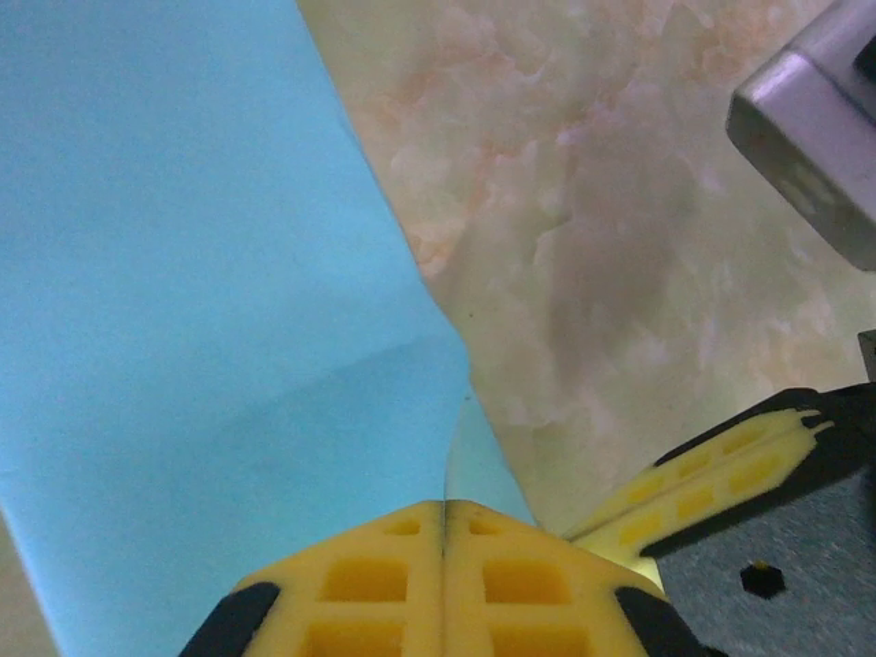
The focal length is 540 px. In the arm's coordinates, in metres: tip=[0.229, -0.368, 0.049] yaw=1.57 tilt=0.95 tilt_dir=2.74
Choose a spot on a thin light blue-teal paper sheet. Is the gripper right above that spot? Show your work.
Thin light blue-teal paper sheet: pixel (236, 368)
Spot straight below the gripper: (372, 499)
Offset right in the picture ≈ -0.034 m
Offset up in the picture ≈ 0.026 m
Picture right, in the arm's axes = (cos(yaw), sin(yaw)) = (cos(1.57), sin(1.57)) = (0.001, 1.000)
Picture up, in the arm's axes = (-sin(yaw), cos(yaw)) = (-1.000, 0.001)
Move = offset right × picture right + offset up × picture up = -0.034 × (0.001, 1.000) + 0.026 × (-1.000, 0.001) = (-0.026, -0.034) m
Goal = tip + move = (0.229, -0.368) + (-0.026, -0.034) = (0.203, -0.402) m
Distance to move = √((-0.026)² + (-0.034)²) = 0.043 m
Lined up (within 0.02 m)? 0.043 ≥ 0.02, so no
